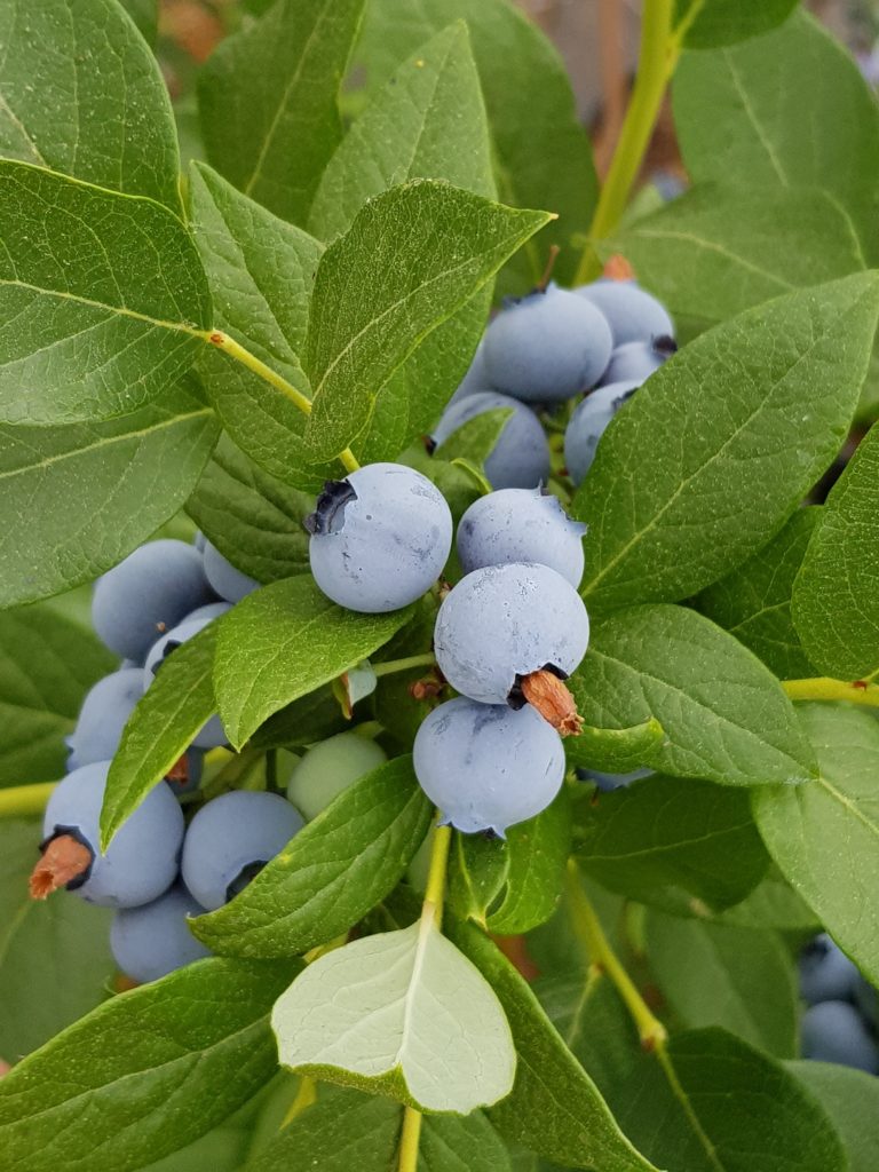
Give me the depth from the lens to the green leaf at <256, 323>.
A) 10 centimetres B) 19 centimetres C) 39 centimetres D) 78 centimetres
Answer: B)
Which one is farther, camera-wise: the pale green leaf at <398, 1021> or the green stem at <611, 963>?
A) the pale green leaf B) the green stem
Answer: B)
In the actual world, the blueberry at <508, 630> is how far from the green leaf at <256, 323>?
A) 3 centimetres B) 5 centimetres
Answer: B)
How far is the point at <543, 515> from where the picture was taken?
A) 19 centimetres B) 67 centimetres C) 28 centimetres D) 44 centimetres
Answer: A)
